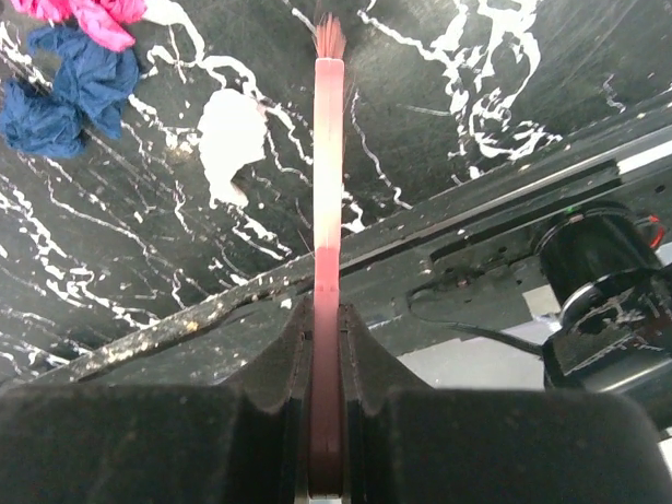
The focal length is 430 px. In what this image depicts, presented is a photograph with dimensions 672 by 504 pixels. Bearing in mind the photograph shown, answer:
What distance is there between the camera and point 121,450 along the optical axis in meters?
0.030

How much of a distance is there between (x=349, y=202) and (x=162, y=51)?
13.7cm

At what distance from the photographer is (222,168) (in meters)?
0.262

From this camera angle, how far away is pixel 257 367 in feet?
0.290

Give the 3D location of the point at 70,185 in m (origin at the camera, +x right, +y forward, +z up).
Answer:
(-0.172, 0.275, 0.043)

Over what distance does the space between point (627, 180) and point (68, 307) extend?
1.421 feet

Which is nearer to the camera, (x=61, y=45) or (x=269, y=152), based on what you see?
(x=61, y=45)

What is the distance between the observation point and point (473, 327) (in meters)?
0.373

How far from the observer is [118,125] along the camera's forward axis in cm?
23.4

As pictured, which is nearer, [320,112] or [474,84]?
[320,112]

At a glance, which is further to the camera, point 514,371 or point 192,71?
point 514,371

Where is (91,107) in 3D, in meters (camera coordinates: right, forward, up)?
(-0.127, 0.220, 0.075)

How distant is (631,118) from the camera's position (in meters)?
0.243

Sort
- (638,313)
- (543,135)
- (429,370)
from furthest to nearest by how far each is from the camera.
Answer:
(429,370)
(543,135)
(638,313)

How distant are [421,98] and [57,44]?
186 mm

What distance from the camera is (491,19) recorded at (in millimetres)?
208

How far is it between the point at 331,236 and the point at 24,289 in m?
0.321

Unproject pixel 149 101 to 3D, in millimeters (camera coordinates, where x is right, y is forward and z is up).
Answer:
(-104, 237, 84)

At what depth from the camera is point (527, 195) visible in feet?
0.928

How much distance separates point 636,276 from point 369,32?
192mm

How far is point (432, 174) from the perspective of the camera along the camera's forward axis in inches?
10.58

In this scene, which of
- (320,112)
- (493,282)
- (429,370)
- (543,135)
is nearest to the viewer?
(320,112)

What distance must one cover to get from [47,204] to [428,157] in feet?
0.833
